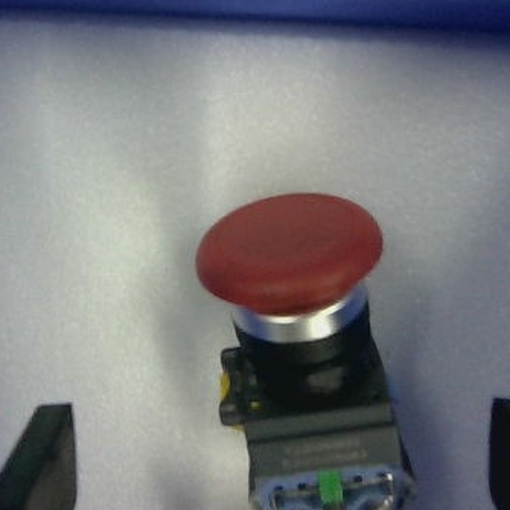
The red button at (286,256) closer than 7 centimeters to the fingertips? yes
